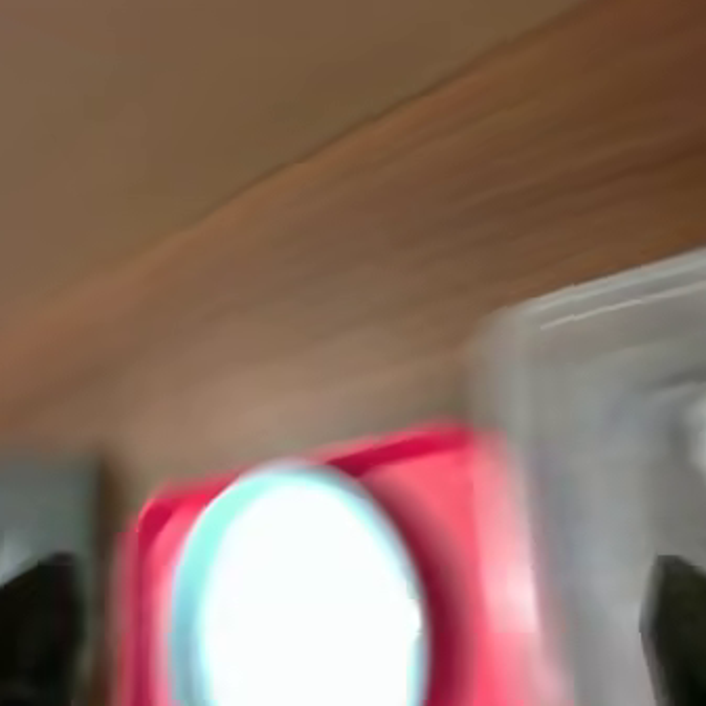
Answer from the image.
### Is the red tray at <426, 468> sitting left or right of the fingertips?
right

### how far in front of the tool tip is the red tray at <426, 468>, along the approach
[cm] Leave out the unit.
23

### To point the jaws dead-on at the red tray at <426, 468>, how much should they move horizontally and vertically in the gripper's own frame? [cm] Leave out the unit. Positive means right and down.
(3, 14)

